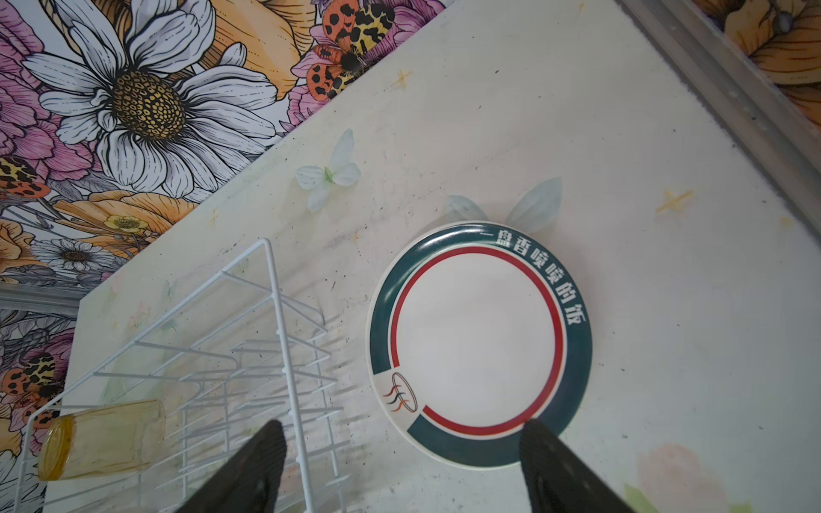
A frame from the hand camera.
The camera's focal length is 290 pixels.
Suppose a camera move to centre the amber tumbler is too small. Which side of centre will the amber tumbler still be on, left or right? left
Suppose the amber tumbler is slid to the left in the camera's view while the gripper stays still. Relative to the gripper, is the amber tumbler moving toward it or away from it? away from it
